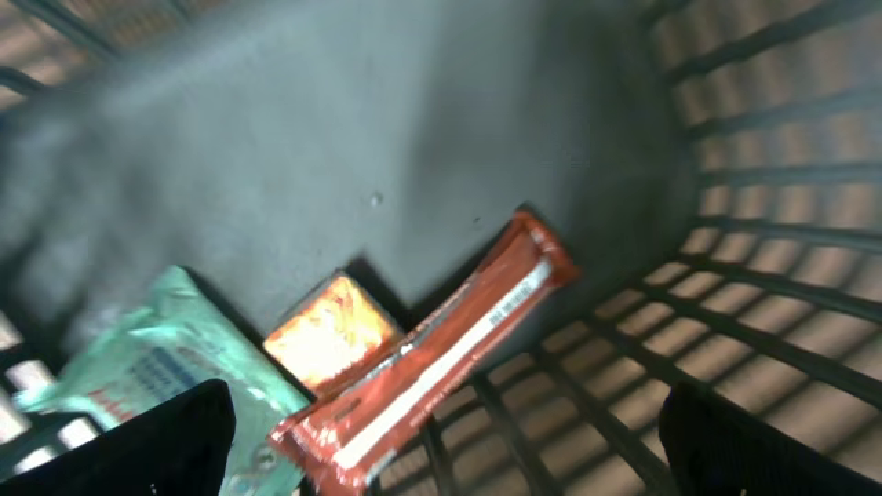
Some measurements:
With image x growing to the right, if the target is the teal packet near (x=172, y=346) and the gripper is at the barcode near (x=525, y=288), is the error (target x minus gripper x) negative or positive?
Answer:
negative
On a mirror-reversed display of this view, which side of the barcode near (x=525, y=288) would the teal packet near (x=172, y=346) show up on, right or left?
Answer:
right
